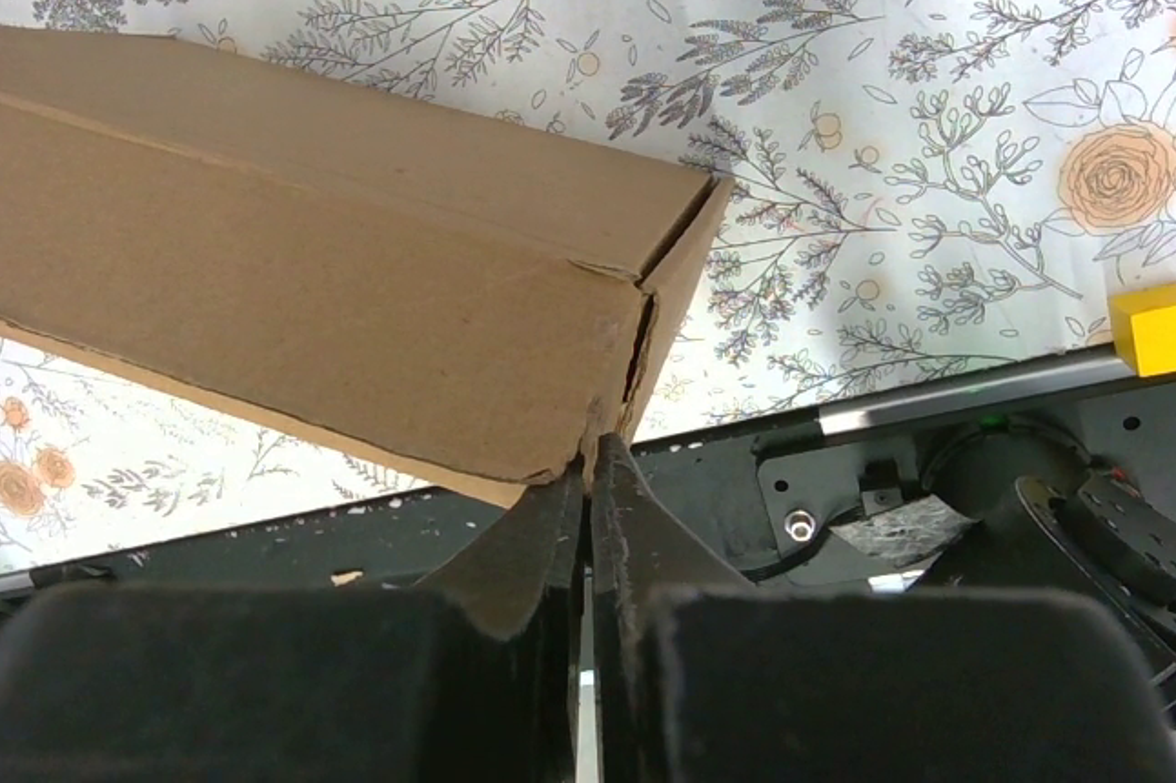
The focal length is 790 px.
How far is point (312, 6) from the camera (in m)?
0.339
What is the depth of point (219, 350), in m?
0.136
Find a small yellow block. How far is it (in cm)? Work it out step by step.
Position in the image: (1162, 317)
Endpoints: (1156, 289), (1172, 373)
Size in the image = sqrt((1172 - 1156)^2 + (373 - 289)^2) = 86 px
Actual size: about 3.2 cm
Depth = focal length * actual size / size in the image = 790 * 3.2 / 86 = 29.4 cm
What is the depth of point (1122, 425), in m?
0.312
